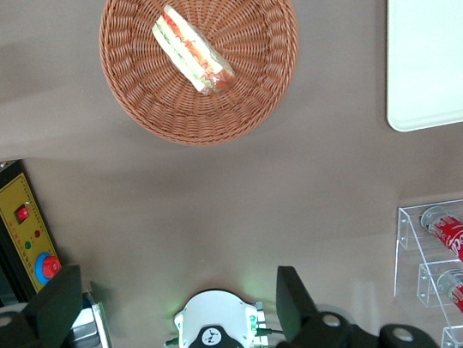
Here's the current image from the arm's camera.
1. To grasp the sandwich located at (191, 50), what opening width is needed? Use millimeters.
53 millimeters
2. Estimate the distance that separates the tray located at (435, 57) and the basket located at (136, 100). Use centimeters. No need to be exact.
49 centimeters
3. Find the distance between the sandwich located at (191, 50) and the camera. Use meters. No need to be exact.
0.45 meters
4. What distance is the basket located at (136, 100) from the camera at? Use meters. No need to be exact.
0.54 meters
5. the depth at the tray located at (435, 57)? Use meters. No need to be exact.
0.54 meters
